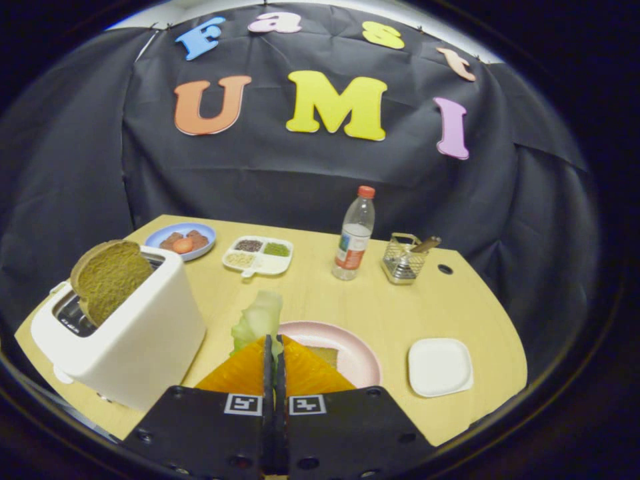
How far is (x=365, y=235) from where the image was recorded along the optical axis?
1.431 ft

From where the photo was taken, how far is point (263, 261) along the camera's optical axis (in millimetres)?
486

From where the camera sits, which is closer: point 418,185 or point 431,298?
point 431,298

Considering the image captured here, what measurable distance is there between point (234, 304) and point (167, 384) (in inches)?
8.85

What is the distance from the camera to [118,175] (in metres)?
0.543

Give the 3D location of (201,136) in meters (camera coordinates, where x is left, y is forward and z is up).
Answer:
(0.415, 0.614, 0.450)

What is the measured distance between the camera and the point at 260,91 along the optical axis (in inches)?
22.30

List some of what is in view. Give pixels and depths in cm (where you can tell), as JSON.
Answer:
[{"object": "wire basket", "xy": [406, 259]}, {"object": "small white square tray", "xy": [440, 367]}, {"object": "white toaster", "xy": [138, 333], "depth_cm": 11.4}, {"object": "red cap", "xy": [367, 192], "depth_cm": 40.3}, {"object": "brown bread slice", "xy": [109, 277], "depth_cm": 11.3}, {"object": "pink plate", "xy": [357, 353], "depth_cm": 27.9}]

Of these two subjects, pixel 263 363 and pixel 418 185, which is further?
pixel 418 185

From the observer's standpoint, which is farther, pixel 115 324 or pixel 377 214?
pixel 377 214

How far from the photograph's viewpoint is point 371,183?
764 mm

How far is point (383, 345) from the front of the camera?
31.7 cm

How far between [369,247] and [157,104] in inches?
40.79

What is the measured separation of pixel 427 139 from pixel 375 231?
0.493 metres

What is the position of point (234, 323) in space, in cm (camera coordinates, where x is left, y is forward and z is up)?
(13.9, 31.5, -16.1)

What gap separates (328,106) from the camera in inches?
24.48

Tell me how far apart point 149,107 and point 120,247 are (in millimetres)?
867

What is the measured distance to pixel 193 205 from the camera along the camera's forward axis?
731 mm
